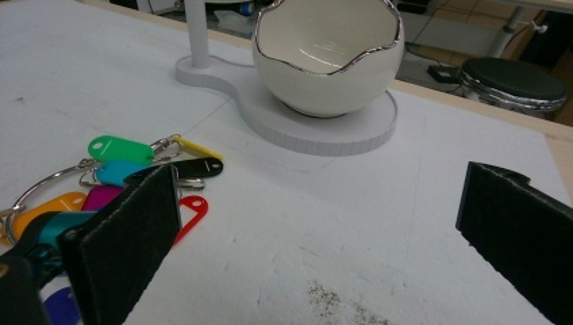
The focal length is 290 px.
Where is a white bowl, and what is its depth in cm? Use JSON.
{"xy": [329, 42], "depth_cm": 30.3}
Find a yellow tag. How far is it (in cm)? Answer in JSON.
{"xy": [68, 202], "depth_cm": 19.2}
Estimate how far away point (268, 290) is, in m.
0.17
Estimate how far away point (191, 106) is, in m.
0.30
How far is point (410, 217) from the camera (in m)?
0.21
